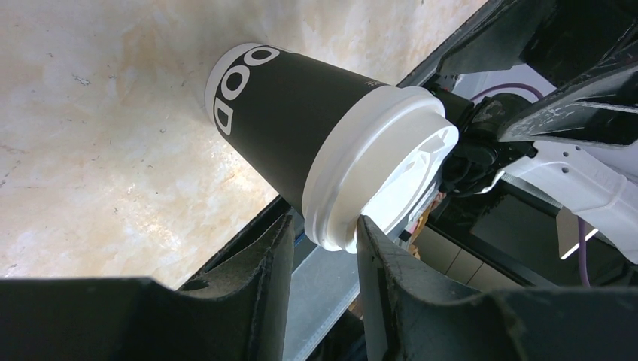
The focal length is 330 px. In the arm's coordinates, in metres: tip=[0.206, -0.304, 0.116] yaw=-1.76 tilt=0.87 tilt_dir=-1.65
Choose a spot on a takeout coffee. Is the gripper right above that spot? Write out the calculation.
Takeout coffee: pixel (301, 128)
Going straight down, the gripper lands at: (324, 222)
Offset right in the picture ~ 0.011 m (measured parallel to the ground, though from here the point appears left of the landing spot)
Offset up in the picture ~ 0.037 m
Picture right, in the arm's axes = (cos(yaw), sin(yaw)) = (cos(-1.76), sin(-1.76)) = (-0.188, -0.982)
Picture up, in the arm's axes = (-sin(yaw), cos(yaw)) = (0.982, -0.188)
Move = offset right * picture right + offset up * picture up = 0.011 * (-0.188, -0.982) + 0.037 * (0.982, -0.188) = (0.034, -0.018) m
Target = tip + move = (0.206, -0.304) + (0.034, -0.018) = (0.240, -0.322) m
Distance to move = sqrt(0.034**2 + (-0.018)**2) = 0.038 m
Lined up (within 0.02 m)? 0.038 >= 0.02, so no
